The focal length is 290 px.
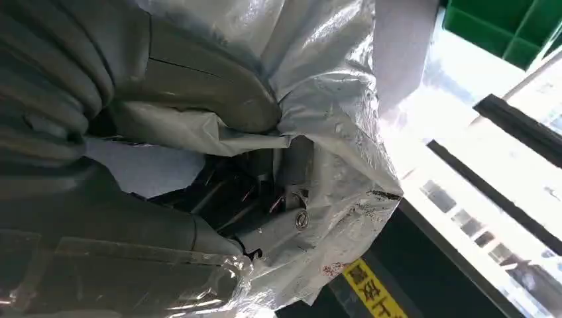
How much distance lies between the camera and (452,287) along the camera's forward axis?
0.649ft

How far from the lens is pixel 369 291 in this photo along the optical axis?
20.8 centimetres

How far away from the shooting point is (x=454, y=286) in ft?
0.65

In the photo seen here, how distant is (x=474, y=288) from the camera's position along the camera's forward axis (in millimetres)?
194

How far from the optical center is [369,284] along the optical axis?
210 mm

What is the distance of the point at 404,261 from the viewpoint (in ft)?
0.70

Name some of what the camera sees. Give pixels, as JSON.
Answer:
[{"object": "parcel", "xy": [331, 133]}]

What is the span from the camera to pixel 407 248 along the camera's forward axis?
21.6cm
